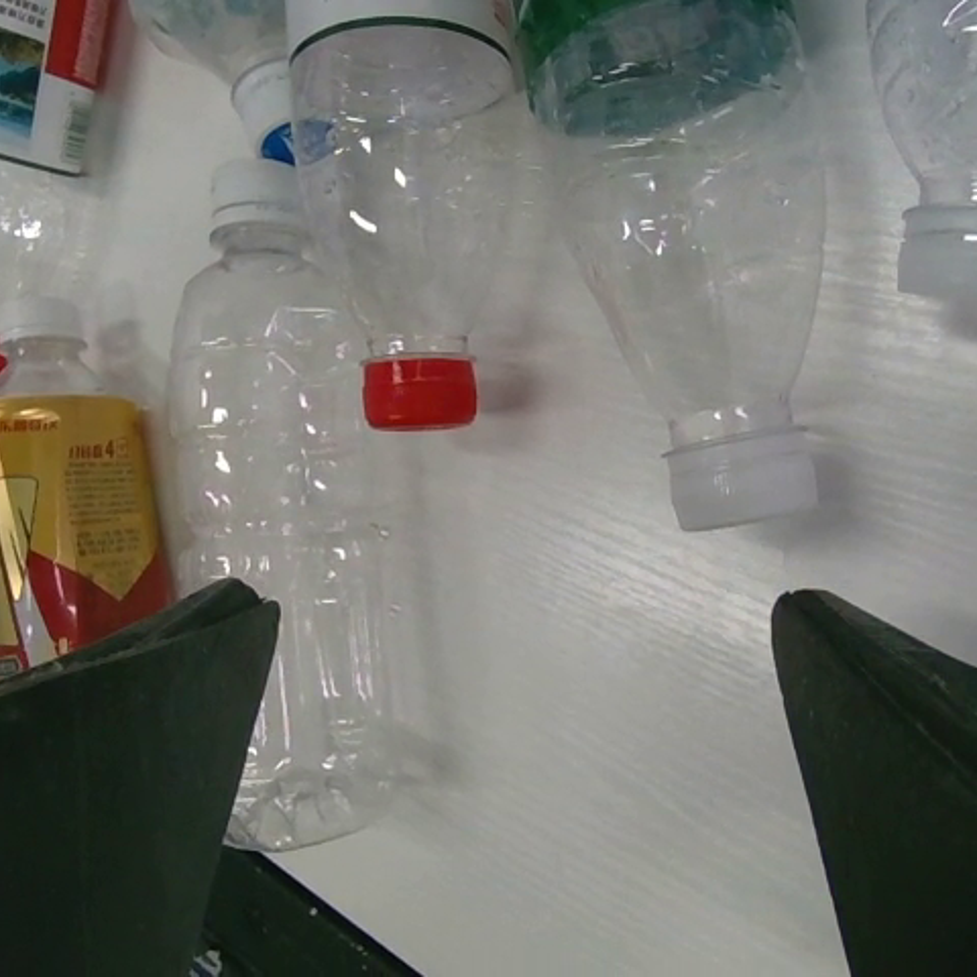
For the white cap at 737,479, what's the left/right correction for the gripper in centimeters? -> Just about 4.7 cm right.
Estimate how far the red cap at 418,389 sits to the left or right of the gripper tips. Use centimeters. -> 3.0 cm left, approximately.
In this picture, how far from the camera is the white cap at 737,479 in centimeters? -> Roughly 19.3 cm from the viewpoint.
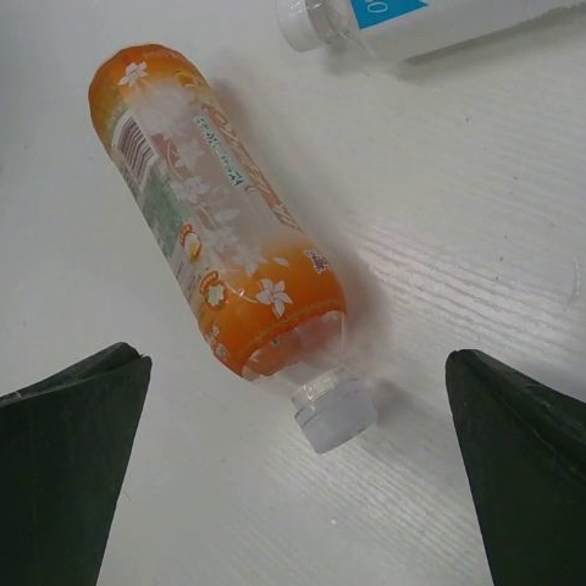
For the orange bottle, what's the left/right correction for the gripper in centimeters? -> Just about 3.7 cm left.
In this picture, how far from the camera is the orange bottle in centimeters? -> Roughly 22.3 cm from the viewpoint.
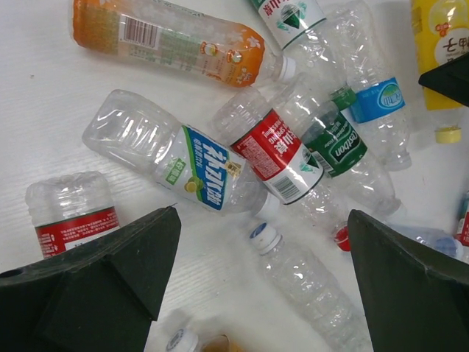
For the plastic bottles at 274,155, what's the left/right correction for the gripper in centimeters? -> Just about 0.5 cm right.
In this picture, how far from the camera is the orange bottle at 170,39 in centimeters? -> Roughly 29.9 cm from the viewpoint.
